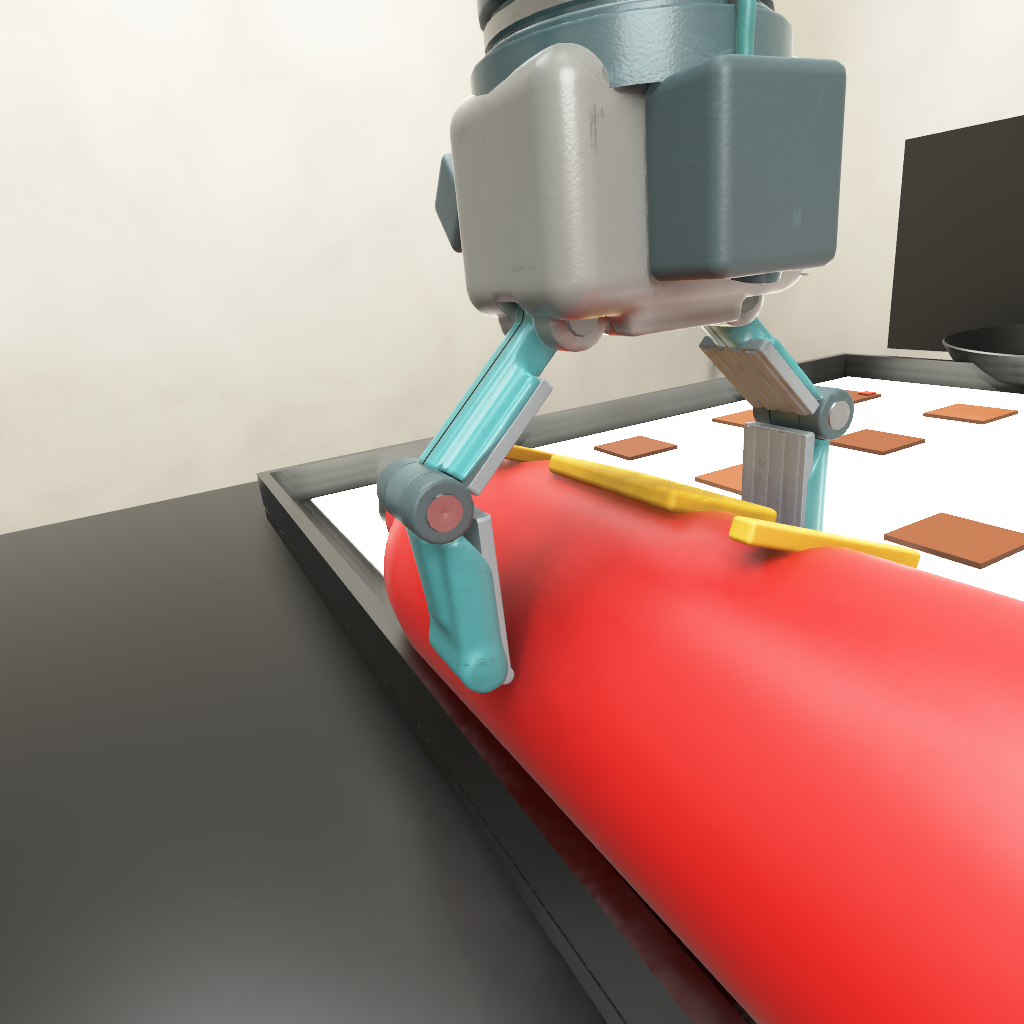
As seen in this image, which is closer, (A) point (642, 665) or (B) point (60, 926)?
(A) point (642, 665)

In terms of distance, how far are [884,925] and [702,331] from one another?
2.407 m

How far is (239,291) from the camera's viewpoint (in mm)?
1634

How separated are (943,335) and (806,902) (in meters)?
1.073

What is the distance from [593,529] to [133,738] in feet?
0.740

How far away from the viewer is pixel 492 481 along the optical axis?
0.227 meters

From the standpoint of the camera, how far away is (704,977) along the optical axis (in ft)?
0.432

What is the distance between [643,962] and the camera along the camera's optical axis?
0.446 feet

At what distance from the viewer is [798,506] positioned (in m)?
0.204

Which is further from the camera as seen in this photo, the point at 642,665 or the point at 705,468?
the point at 705,468

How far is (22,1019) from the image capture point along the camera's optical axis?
17.6 cm

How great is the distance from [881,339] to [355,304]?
1374 millimetres

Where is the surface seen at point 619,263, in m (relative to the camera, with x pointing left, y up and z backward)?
(-0.021, 0.049, -0.138)

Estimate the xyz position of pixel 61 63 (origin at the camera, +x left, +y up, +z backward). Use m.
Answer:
(0.895, 0.891, -1.380)

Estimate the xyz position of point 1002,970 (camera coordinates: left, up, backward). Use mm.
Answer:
(-55, -52, -78)

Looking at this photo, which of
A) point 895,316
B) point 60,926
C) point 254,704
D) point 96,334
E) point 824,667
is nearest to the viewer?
point 824,667

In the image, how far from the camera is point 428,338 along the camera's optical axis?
6.175 feet

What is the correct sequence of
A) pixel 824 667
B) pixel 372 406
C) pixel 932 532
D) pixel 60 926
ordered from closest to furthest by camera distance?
pixel 824 667, pixel 60 926, pixel 932 532, pixel 372 406

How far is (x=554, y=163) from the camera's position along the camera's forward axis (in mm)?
130

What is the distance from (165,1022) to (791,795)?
0.167 meters

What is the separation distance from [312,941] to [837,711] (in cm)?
15.9

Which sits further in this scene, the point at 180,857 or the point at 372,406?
the point at 372,406

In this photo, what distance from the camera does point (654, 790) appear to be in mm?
126
